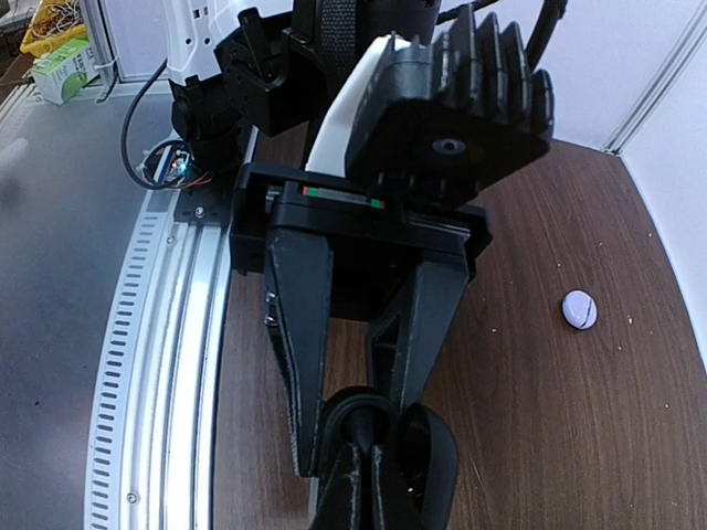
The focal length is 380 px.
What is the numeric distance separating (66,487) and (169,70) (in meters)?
0.419

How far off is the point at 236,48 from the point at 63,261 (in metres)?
0.342

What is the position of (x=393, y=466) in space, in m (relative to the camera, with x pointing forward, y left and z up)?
(0.079, -0.008, -0.048)

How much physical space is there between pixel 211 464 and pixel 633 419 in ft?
1.603

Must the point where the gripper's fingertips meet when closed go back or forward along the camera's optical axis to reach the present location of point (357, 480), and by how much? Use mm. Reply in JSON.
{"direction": "back", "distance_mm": 19}

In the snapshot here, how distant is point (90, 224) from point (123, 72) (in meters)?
0.325

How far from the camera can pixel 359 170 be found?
9.2cm

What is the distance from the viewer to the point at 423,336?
0.392 ft

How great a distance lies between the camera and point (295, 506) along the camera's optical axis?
0.921 feet

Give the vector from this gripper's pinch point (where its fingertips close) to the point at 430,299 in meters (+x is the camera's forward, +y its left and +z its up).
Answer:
(0.032, -0.022, 0.042)

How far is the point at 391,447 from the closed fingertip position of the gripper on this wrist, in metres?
0.011

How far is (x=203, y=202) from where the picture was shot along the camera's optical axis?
414 mm

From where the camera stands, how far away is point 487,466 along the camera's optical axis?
1.049 feet

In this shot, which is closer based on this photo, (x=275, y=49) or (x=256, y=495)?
(x=275, y=49)

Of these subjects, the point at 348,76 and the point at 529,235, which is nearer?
the point at 348,76

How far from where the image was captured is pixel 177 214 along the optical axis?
1.317 ft

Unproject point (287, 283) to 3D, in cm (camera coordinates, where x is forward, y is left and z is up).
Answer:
(11.5, 2.2, -0.6)

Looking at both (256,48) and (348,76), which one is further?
(256,48)

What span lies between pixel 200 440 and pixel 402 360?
0.271 m

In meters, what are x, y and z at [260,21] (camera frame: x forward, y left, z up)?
(0.193, 0.061, 0.149)

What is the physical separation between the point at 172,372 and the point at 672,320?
2.263 feet

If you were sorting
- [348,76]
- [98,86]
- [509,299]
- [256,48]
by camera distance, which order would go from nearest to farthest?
1. [348,76]
2. [256,48]
3. [509,299]
4. [98,86]

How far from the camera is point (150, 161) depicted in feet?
1.449

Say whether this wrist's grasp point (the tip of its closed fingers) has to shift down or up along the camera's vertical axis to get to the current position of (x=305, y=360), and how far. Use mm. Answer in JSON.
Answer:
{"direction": "up", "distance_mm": 25}

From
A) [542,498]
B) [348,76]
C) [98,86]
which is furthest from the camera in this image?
[98,86]

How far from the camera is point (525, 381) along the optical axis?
37.0 centimetres

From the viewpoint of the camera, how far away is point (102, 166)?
0.426m
